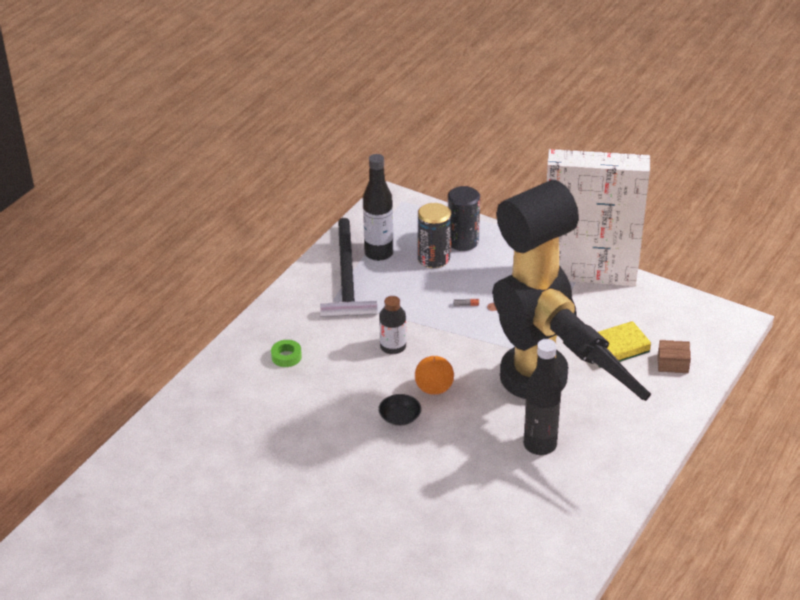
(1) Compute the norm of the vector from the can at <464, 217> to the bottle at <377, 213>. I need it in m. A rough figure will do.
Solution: 0.2
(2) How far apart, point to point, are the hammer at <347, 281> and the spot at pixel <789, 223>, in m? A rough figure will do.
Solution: 1.8
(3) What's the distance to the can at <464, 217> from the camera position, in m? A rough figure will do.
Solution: 3.0
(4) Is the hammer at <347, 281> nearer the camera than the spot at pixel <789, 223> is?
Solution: Yes
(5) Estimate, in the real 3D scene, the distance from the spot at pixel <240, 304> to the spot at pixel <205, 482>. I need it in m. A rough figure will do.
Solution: 1.5
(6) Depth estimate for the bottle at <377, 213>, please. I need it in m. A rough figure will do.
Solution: 2.9
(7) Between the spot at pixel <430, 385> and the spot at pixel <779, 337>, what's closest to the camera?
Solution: spot at pixel <430, 385>
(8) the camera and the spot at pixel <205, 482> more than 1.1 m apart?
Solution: Yes
